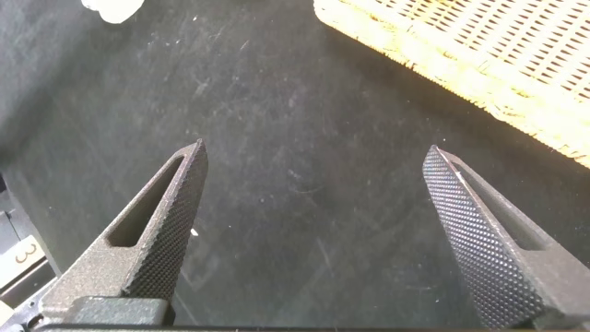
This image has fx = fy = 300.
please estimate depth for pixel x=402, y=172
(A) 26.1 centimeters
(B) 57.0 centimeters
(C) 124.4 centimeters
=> (A)
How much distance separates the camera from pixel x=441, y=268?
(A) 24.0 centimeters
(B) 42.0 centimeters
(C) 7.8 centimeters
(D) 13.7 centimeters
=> (A)
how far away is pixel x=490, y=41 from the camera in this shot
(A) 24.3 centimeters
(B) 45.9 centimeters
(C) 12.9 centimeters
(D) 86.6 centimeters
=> (A)
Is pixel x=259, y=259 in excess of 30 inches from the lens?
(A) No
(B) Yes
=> (A)
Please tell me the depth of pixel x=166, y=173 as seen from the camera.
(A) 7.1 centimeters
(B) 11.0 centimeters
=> (B)
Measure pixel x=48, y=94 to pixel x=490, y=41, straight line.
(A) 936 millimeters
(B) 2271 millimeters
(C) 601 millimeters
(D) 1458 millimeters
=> (C)
